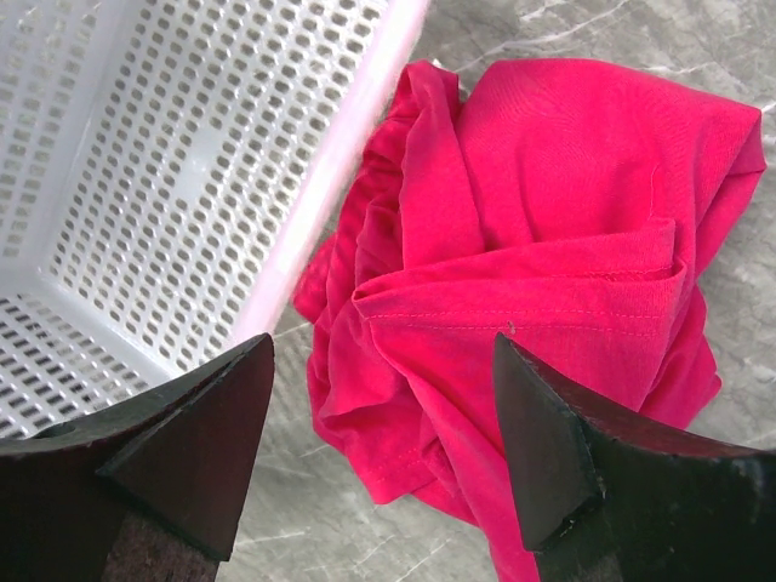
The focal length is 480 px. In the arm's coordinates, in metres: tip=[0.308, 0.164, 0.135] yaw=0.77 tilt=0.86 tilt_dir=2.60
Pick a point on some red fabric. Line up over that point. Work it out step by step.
Red fabric: at (553, 211)
Where the gripper would land: (424, 325)
Gap right in the image ~ 0.052 m
Gap up in the image ~ 0.046 m
Image right, in the arm's axes = (cos(yaw), sin(yaw)) = (cos(0.77), sin(0.77)) = (0.718, 0.696)
Image up, in the arm's axes = (-sin(yaw), cos(yaw)) = (-0.696, 0.718)
Move = gap right * image right + gap up * image up = 0.052 * (0.718, 0.696) + 0.046 * (-0.696, 0.718) = (0.005, 0.069) m
Goal = tip + move = (0.308, 0.164) + (0.005, 0.069) = (0.313, 0.233) m
Distance to move = sqrt(0.005**2 + 0.069**2) = 0.069 m
Lined up to begin with (within 0.02 m)? 0.069 >= 0.02, so no
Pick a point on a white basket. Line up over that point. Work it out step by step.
White basket: at (167, 126)
Where the gripper would land: (424, 325)
Gap right in the image ~ -0.195 m
Gap up in the image ~ 0.118 m
Image right, in the arm's axes = (cos(yaw), sin(yaw)) = (cos(0.77), sin(0.77)) = (0.718, 0.696)
Image up, in the arm's axes = (-sin(yaw), cos(yaw)) = (-0.696, 0.718)
Move = gap right * image right + gap up * image up = -0.195 * (0.718, 0.696) + 0.118 * (-0.696, 0.718) = (-0.222, -0.051) m
Goal = tip + move = (0.308, 0.164) + (-0.222, -0.051) = (0.086, 0.113) m
Distance to move = sqrt((-0.222)**2 + (-0.051)**2) = 0.228 m
Lined up to begin with (within 0.02 m)? 0.228 >= 0.02, so no
